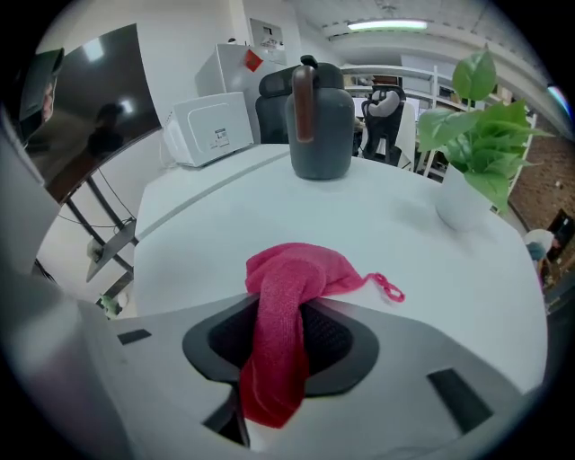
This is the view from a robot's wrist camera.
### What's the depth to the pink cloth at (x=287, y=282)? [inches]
3.7

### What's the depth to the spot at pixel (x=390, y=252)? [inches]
5.2

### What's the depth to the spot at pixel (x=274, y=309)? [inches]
3.3

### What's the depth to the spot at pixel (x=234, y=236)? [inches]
7.3

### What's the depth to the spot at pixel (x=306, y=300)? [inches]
3.7

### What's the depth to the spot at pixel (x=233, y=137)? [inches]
19.4

